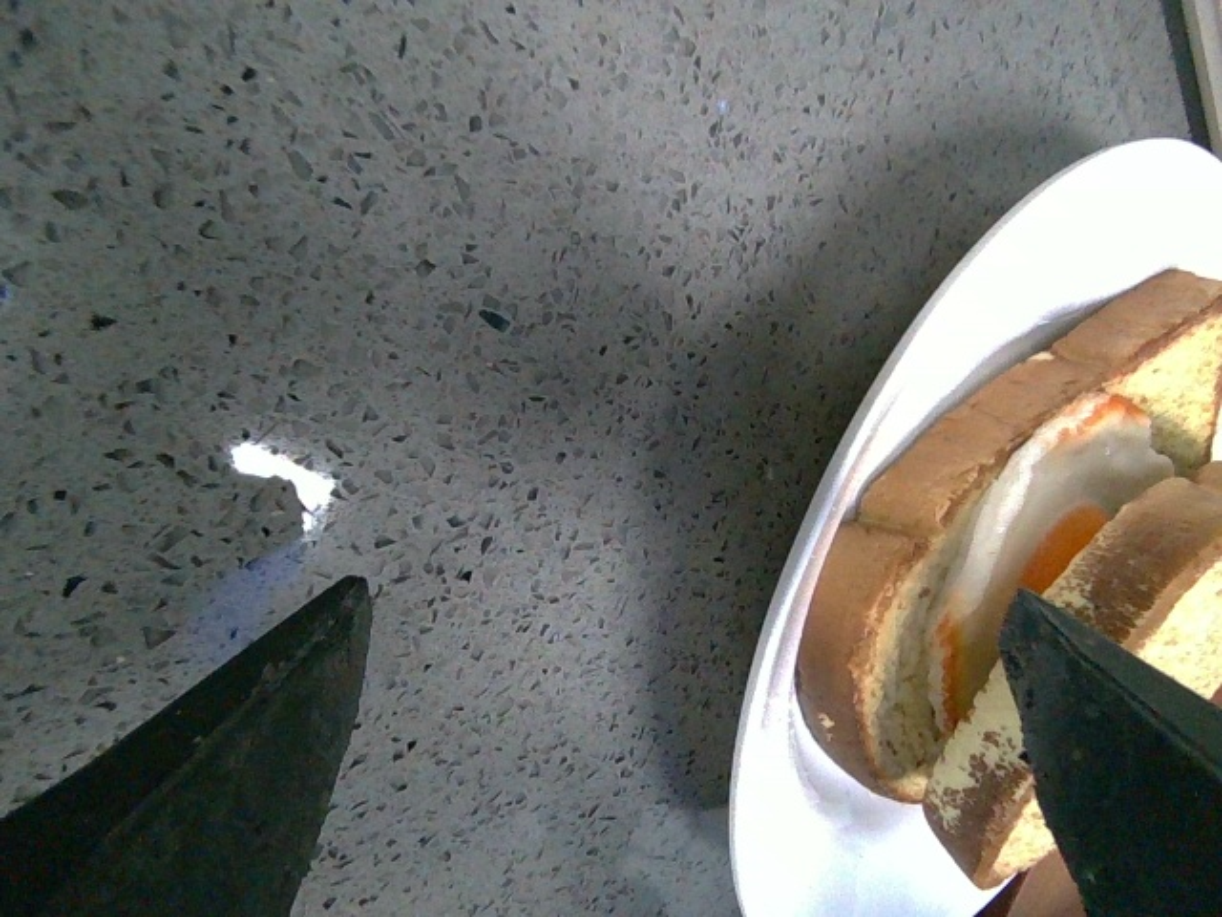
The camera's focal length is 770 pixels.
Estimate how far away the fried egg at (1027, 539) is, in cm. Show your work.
Physical span ~ 7.8 cm
Edge pixels: (926, 658), (1140, 409)
Apparent span = sqrt((1140 - 926)**2 + (658 - 409)**2) = 328 px
Depth = focal length * physical span / apparent span = 770 * 7.8 / 328 = 18.3 cm
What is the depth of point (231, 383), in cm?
9.6
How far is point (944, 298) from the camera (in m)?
0.13
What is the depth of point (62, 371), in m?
0.09
